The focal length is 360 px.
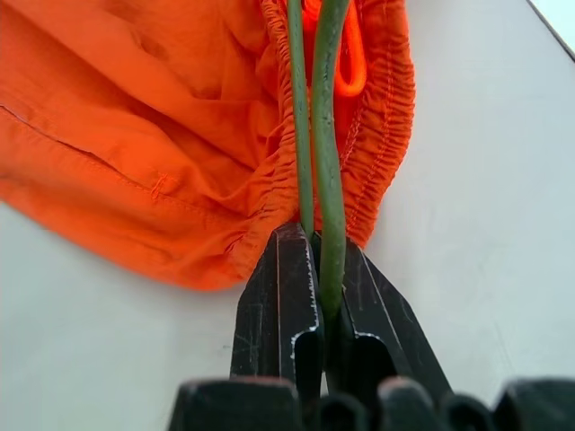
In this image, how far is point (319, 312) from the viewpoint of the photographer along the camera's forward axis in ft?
0.200

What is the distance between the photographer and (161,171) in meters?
0.127

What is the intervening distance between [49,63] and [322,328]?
15.9cm

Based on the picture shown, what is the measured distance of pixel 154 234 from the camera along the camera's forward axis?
0.416 feet

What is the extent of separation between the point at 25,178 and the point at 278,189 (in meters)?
0.103

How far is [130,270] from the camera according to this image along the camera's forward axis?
0.425ft

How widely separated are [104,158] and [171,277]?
2.02 inches

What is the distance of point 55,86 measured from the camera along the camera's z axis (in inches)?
5.76

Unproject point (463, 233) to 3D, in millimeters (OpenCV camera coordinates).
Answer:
(79, 9, 154)

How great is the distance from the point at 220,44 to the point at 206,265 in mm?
98

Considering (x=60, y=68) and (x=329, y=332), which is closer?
(x=329, y=332)

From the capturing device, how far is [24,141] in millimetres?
136

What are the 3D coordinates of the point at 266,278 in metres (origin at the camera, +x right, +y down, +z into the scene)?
(-0.003, 0.012, 0.068)

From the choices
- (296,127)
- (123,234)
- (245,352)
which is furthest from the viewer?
(123,234)

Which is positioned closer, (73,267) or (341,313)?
(341,313)

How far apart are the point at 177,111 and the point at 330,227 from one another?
0.312ft

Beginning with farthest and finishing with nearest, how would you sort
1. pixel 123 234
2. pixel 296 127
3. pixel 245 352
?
pixel 123 234, pixel 296 127, pixel 245 352

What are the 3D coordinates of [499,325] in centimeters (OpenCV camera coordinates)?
(9.0, 4.6, 14.5)

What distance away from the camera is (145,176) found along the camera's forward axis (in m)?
0.127

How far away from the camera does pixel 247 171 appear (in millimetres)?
137

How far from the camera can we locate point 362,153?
10.1 centimetres

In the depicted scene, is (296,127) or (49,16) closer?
(296,127)

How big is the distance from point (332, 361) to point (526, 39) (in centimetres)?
20.6
